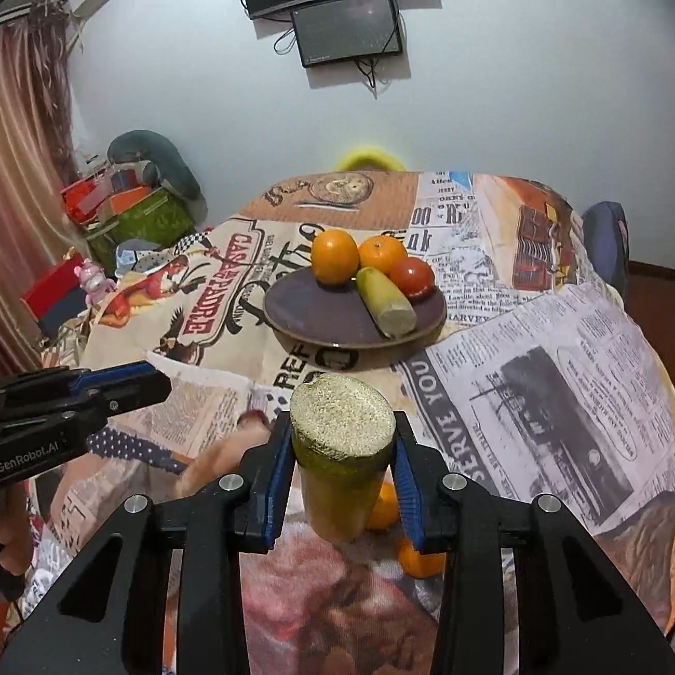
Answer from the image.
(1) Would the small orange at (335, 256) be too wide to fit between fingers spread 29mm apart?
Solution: yes
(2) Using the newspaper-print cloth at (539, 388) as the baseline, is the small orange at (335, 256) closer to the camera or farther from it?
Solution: farther
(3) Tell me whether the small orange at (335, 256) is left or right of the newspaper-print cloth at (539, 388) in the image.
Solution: left
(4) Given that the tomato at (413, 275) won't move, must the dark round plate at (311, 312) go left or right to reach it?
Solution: right
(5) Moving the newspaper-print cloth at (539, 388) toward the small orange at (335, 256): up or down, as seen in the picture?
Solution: up
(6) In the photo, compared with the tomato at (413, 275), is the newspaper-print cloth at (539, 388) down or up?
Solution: down
